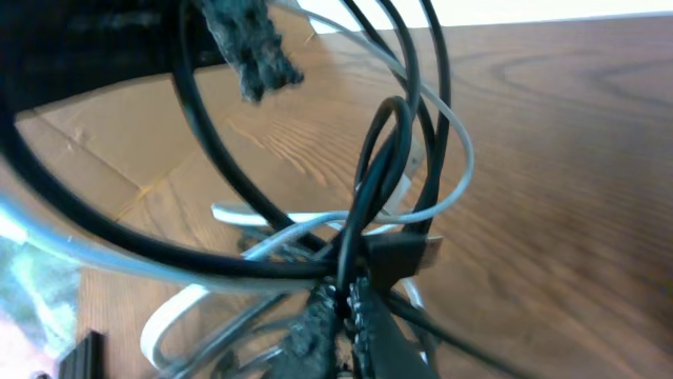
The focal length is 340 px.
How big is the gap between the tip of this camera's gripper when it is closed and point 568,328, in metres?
0.21

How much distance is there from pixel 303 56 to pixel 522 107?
2.008 feet

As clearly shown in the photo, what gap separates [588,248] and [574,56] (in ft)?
0.80

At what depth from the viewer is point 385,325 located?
70mm

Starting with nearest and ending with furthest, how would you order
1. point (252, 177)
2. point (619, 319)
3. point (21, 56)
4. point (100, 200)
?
point (21, 56), point (619, 319), point (252, 177), point (100, 200)

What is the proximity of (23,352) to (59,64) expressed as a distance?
1.11 meters

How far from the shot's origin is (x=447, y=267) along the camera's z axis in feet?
0.97

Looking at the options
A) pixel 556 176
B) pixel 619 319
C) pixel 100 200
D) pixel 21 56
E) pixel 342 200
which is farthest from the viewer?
pixel 100 200

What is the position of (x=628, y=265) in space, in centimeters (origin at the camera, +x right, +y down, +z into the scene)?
(19.9, 5.3, 22.8)

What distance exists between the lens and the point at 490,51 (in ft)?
1.51

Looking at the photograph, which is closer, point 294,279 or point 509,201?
point 294,279

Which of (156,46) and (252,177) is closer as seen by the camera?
(156,46)

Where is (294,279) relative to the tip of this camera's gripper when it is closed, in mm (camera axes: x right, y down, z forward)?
(-11, -8, 6)

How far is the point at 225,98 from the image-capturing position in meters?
0.85

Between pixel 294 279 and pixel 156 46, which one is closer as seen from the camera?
pixel 156 46

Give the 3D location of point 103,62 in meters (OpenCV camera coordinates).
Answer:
(-0.046, -0.025, 0.068)

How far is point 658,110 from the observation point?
28.6 centimetres

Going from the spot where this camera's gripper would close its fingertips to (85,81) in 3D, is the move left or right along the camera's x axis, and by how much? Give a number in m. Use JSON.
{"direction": "left", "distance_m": 0.051}

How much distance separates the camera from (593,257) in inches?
9.52

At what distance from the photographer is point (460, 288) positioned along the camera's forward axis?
0.28m

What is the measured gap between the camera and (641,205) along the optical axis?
0.25m

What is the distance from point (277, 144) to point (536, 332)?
48.8cm

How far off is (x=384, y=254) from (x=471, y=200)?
0.24 meters

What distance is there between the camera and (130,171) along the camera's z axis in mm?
798

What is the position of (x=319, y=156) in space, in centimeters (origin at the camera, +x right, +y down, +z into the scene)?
(-2.1, -4.8, 51.8)

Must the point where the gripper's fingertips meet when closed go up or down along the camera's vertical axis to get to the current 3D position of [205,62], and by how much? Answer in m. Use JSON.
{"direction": "up", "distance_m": 0.063}
